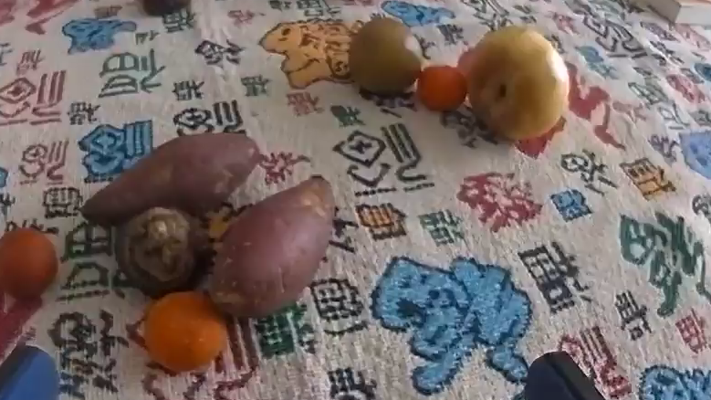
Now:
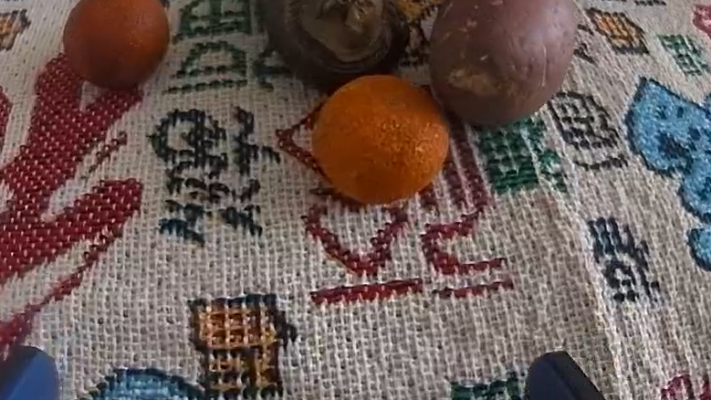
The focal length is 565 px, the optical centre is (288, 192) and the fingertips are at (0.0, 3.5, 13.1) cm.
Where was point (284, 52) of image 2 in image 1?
[128, 274]
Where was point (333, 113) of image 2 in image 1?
[151, 320]
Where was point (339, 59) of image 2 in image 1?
[159, 280]
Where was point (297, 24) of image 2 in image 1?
[132, 258]
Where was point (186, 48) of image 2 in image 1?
[70, 267]
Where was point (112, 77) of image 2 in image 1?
[22, 292]
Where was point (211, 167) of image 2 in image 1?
[87, 351]
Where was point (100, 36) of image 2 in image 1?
[11, 268]
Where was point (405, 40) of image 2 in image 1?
[208, 257]
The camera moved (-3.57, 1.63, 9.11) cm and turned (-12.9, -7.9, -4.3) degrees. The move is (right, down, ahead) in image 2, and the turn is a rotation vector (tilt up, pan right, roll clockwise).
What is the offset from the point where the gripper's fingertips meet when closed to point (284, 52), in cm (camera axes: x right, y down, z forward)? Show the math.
Match in image 1: (128, 274)
Lens distortion: too large to triangulate
Depth by eye ≈ 15.3 cm
Right of the camera = (x − centre x) × depth ÷ focal length = (284 − 288) × 15.3 ÷ 565 = -0.1 cm
Down from the camera = (y − centre y) × depth ÷ focal length = (52 − 192) × 15.3 ÷ 565 = -3.8 cm
Offset = (right, down, depth) − fingertips = (-0.1, -3.8, 15.3) − (0.0, 3.5, 13.1) = (-0.1, -7.3, 2.2) cm
Is that point where the fingertips would close? no
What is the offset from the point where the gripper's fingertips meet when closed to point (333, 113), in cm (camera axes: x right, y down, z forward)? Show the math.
Match in image 1: (151, 320)
Lens distortion: too large to triangulate
Depth by eye ≈ 13.1 cm
Right of the camera = (x − centre x) × depth ÷ focal length = (333 − 288) × 13.1 ÷ 565 = 1.0 cm
Down from the camera = (y − centre y) × depth ÷ focal length = (113 − 192) × 13.1 ÷ 565 = -1.8 cm
Offset = (right, down, depth) − fingertips = (1.0, -1.8, 13.1) − (0.0, 3.5, 13.1) = (1.0, -5.3, 0.0) cm
Is that point where the fingertips would close? no
